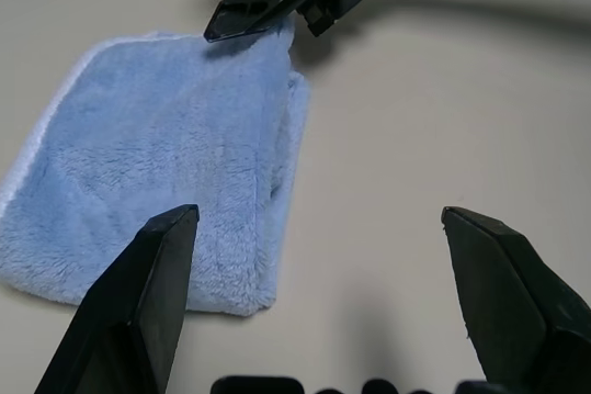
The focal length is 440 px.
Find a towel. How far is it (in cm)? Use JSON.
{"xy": [163, 121], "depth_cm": 23.4}
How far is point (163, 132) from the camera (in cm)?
22.9
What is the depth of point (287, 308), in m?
0.184
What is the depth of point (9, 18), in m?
0.352
